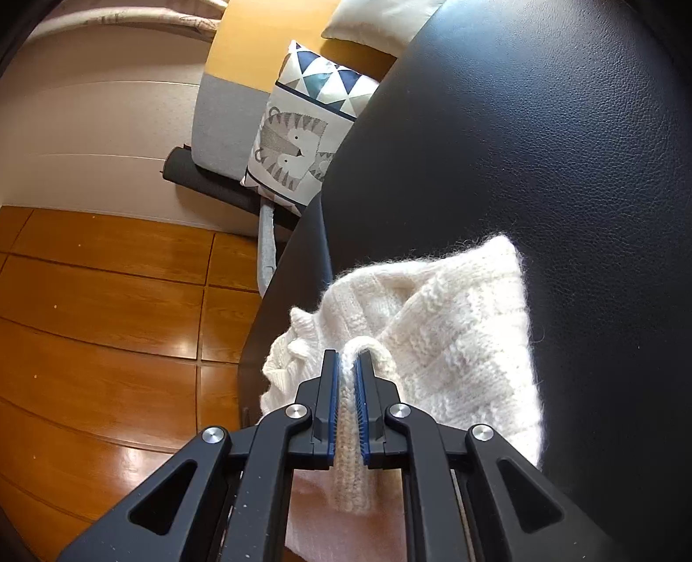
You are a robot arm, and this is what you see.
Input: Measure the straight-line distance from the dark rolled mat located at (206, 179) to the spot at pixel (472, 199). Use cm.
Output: Straight line: 110.0 centimetres.
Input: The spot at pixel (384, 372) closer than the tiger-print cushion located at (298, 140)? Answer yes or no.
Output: Yes
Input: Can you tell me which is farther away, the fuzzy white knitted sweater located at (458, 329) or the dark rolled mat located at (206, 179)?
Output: I'd go with the dark rolled mat.
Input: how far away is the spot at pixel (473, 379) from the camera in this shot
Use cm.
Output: Looks like 9.5 centimetres.
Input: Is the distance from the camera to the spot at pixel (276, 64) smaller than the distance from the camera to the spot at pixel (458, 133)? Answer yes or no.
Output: No
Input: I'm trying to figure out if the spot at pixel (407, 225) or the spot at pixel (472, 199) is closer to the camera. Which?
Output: The spot at pixel (472, 199) sits closer.
